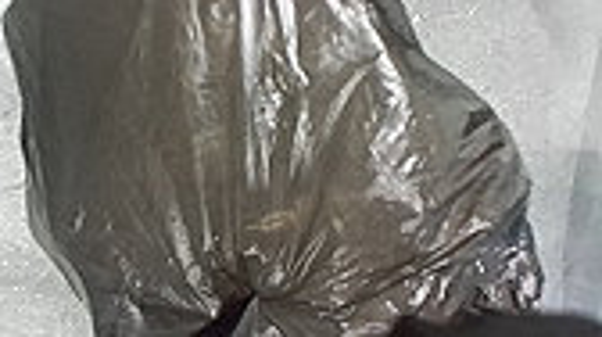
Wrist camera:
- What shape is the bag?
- It is a bulging, irregular shape with folds gathering to a point near the bottom.
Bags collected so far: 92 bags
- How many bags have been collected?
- 92 bags have been collected so far.
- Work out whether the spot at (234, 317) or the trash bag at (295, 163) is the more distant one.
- the trash bag
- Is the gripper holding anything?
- I can't tell for sure, but dark shapes at the bottom edge seem to be touching or close to a shiny plastic bag.
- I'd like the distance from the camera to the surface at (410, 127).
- 4.9 in
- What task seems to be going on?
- It looks like a filled plastic bag is being handled, perhaps to pick it up or move it.
